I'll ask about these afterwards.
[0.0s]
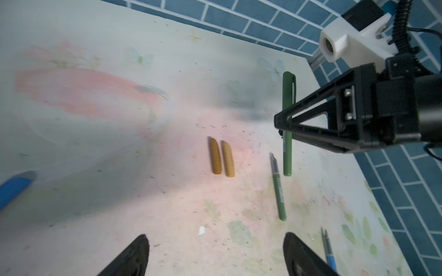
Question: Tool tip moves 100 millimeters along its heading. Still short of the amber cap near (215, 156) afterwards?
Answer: yes

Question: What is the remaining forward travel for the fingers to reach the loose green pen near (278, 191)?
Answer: Close to 172 millimeters.

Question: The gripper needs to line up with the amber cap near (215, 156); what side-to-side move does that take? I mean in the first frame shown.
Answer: My estimate is 4 millimeters to the right.

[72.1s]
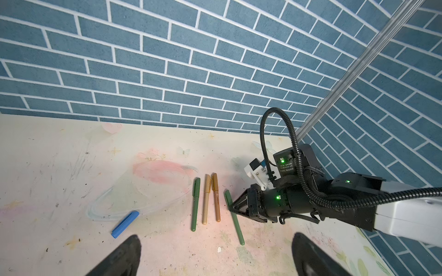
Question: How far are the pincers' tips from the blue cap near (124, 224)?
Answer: roughly 312 millimeters

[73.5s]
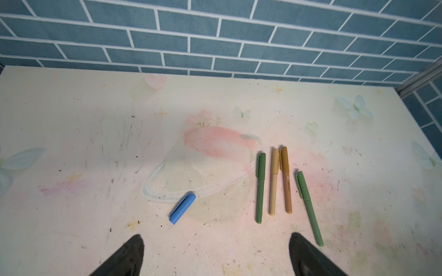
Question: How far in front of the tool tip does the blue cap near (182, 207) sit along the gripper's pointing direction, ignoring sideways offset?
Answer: The blue cap near (182, 207) is 146 millimeters ahead.

